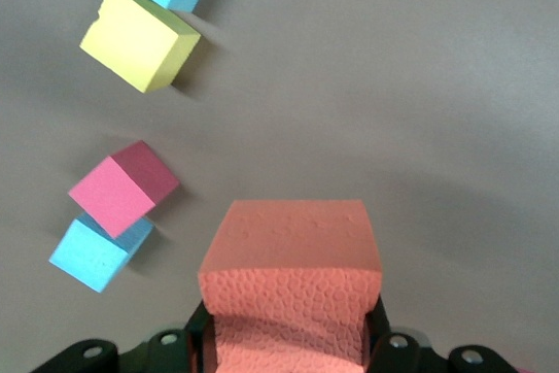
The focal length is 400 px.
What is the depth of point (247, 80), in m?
0.388
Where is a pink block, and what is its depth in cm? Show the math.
Position in the image: (132, 180)
Edge pixels: (91, 216), (158, 158)
Size in pixels = √((158 − 91)² + (216 − 158)²) = 89 px
True size ≈ 8.2 cm
Depth = focal length × true size ÷ size in pixels = 400 × 8.2 ÷ 89 = 36.9 cm
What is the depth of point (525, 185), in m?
0.417
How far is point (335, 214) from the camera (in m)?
0.169
